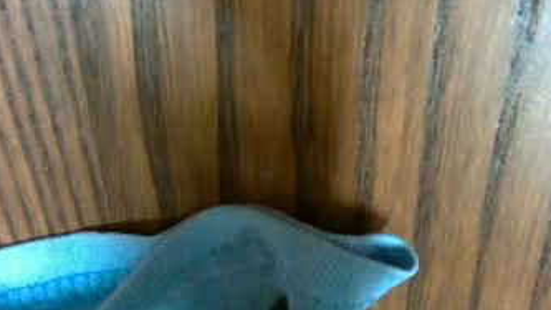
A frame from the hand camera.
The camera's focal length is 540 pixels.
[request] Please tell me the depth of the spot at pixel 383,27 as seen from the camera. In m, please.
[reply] 0.068 metres
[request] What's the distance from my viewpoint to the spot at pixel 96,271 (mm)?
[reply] 94 millimetres
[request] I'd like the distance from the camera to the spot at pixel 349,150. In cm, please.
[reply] 7.8 centimetres
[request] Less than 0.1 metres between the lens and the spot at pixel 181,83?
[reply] yes
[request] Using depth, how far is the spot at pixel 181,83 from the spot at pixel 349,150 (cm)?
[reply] 2.6 centimetres
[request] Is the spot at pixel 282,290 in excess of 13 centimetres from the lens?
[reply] no
